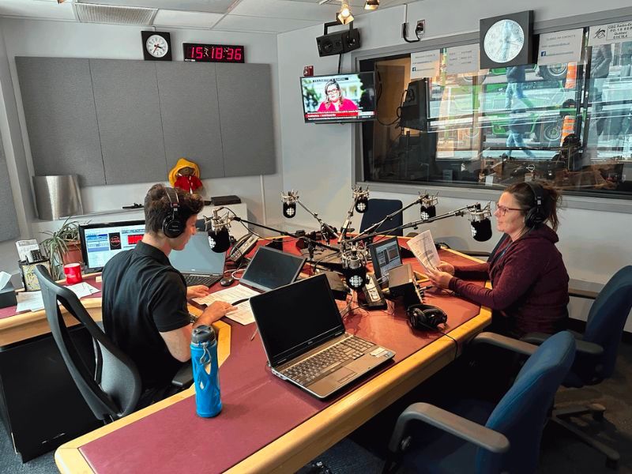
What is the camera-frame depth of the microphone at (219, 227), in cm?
204.7
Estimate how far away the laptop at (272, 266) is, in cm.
220.1
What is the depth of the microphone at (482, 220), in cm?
204.3
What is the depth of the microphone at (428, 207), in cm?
232.4
